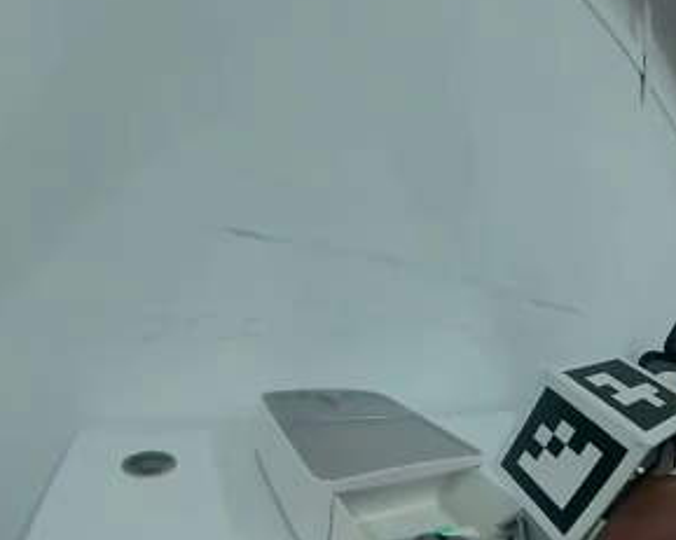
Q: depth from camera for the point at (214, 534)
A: 28.5 cm
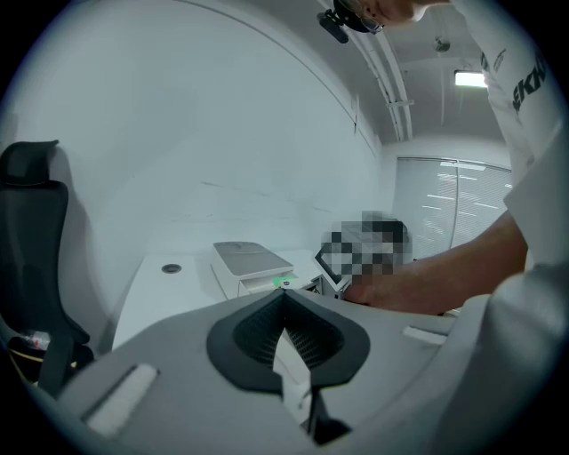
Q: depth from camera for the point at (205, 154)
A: 46.8 cm
